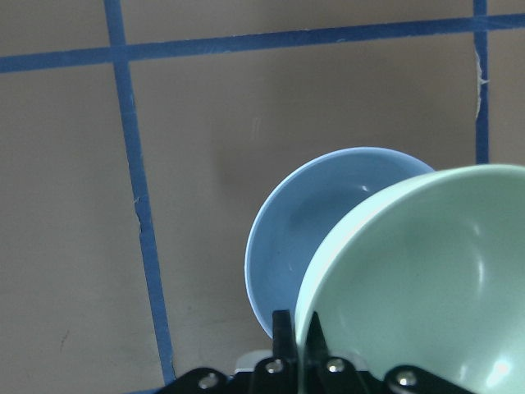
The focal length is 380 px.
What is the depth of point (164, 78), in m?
0.246
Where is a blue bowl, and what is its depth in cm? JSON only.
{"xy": [307, 204], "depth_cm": 25.0}
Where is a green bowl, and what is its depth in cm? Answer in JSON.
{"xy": [414, 281], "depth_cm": 17.7}
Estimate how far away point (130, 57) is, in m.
0.242
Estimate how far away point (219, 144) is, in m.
0.256
